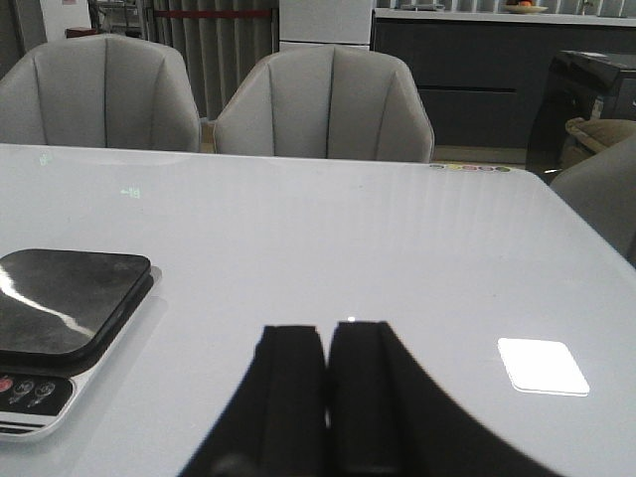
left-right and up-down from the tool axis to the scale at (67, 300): left: 20.0 cm, down: 12.0 cm
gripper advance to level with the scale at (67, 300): 24.4 cm
